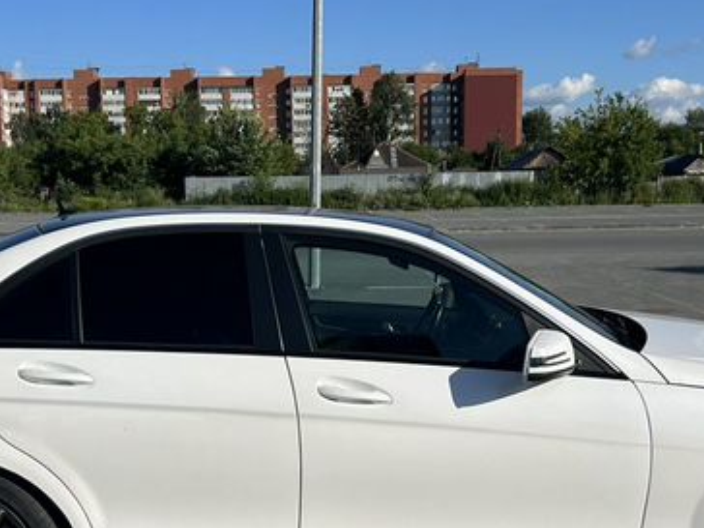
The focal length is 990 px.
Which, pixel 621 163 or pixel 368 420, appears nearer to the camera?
pixel 368 420

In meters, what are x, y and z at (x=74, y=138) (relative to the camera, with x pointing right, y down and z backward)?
(-17.39, -7.84, -61.94)

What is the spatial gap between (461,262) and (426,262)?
5.1 inches

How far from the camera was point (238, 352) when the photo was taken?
3.47 m

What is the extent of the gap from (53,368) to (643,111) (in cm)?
4983

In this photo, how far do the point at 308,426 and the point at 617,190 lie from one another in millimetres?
49644

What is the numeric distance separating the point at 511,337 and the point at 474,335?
0.44 feet

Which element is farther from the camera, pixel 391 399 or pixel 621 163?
pixel 621 163

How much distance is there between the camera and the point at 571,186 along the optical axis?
51624 mm

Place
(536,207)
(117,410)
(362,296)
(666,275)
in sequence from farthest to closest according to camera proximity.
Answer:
(536,207)
(666,275)
(362,296)
(117,410)

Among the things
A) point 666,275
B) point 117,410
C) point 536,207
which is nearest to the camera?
point 117,410

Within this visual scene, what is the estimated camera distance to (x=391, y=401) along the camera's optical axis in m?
3.43

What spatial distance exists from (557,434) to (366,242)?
99cm

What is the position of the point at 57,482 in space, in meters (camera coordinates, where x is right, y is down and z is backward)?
(-1.04, 0.77, -3.40)

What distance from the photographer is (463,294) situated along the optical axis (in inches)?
149

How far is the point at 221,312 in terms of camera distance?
3.55 meters

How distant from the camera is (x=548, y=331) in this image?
3.48 metres

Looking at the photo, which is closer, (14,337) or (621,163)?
(14,337)

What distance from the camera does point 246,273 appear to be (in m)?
3.62

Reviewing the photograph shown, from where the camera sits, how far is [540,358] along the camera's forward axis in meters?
3.39

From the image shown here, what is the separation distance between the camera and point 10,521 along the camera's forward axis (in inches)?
136

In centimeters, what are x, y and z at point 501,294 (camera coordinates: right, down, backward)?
(55, 12, -366)

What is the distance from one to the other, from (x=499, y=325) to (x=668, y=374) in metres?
0.62
